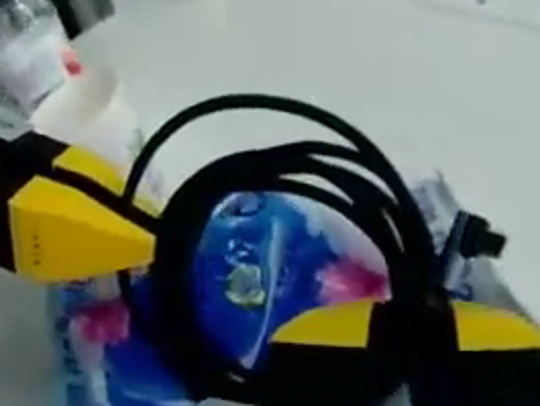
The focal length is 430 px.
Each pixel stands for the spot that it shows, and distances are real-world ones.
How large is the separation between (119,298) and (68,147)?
7.6cm

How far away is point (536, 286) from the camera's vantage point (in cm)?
15.6

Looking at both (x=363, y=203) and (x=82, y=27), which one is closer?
(x=363, y=203)

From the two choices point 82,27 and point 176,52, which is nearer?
point 176,52

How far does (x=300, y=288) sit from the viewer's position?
0.172 m

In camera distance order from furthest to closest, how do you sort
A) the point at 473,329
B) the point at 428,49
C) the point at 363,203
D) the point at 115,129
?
the point at 428,49 > the point at 115,129 > the point at 363,203 > the point at 473,329

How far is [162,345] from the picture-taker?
0.171 meters

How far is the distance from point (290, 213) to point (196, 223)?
1.63 inches

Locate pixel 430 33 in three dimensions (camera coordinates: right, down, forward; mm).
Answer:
(126, -135, 308)

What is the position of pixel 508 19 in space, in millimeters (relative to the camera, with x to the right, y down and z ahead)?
(192, -149, 292)

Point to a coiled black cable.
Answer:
(294,229)

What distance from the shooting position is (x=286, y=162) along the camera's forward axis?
14.8 centimetres

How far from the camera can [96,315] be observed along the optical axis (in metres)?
0.190

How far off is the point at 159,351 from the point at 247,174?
85 mm

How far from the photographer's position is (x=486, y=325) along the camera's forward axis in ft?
0.291

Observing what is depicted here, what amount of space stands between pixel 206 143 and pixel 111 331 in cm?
15.2

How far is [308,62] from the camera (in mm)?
328

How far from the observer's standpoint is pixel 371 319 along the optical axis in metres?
0.099

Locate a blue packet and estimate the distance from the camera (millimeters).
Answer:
[223,292], 178 millimeters
